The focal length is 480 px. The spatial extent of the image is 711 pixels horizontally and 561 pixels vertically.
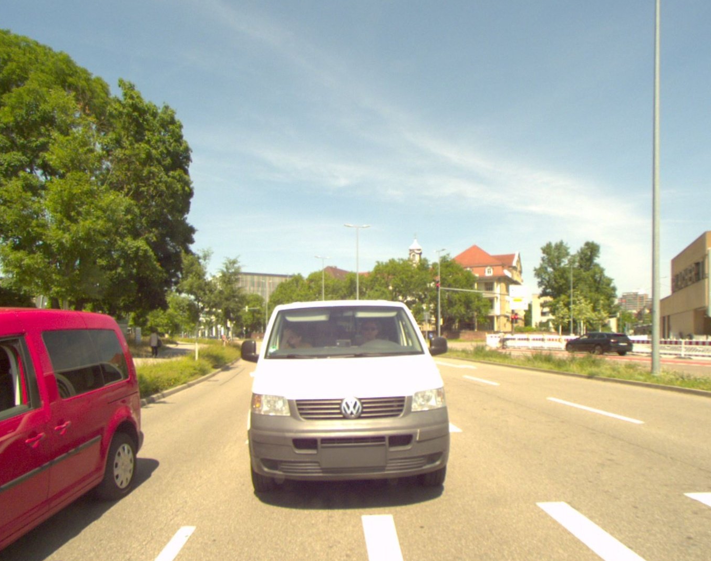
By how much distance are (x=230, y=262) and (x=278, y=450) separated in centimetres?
2995

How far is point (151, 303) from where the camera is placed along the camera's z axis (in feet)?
115

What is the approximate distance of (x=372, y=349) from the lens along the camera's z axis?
5797 mm

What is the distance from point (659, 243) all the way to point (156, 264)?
2442 centimetres

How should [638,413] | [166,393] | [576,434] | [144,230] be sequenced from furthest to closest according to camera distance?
[144,230] > [166,393] > [638,413] > [576,434]

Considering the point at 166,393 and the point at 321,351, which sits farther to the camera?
the point at 166,393

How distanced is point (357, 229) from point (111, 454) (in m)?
44.9

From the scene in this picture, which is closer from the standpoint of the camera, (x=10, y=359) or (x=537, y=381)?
(x=10, y=359)

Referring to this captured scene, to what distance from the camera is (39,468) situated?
3.09 metres

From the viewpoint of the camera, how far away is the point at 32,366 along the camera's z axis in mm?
3334

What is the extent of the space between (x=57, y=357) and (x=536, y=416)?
8.04 m

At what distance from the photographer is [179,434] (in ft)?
25.6

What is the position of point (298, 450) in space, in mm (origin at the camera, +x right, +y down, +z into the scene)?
(-474, 1360, 3667)

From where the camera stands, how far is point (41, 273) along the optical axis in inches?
333

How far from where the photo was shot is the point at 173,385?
1384cm

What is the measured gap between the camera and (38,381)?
333cm

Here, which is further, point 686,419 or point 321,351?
point 686,419

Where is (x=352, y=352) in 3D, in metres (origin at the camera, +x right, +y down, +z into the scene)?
(-0.07, 1.06, 6.90)

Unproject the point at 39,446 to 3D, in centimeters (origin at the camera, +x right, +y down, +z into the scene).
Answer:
(-224, 117, 316)

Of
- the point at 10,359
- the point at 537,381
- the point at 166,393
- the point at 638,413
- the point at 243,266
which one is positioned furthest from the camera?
the point at 243,266

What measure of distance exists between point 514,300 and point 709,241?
1798cm

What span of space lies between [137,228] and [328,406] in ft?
91.7

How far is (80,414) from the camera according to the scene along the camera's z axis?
3751 mm
